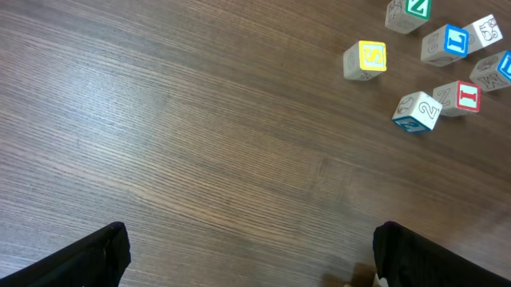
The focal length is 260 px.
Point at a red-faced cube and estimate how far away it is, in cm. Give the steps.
Pixel: (458, 95)
Endpoints: (456, 81), (456, 115)
Size in the image = 115 - 81 = 34 px
Real size ≈ 3.8 cm
Depth = focal length × real size / size in the image = 260 × 3.8 / 34 = 29.1 cm
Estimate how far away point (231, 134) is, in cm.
25.2
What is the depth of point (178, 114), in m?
0.244
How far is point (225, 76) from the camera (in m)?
0.256
